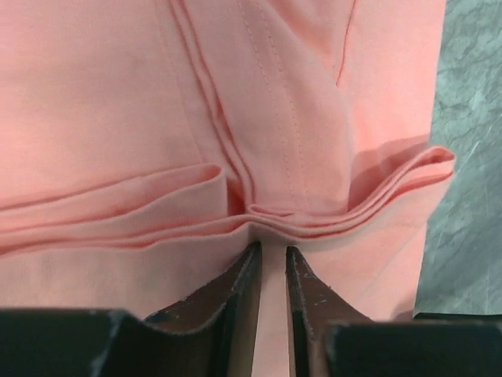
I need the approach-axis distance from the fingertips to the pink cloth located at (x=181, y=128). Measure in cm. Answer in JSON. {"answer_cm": 1.9}
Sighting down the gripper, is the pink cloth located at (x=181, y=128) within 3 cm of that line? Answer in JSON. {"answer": false}
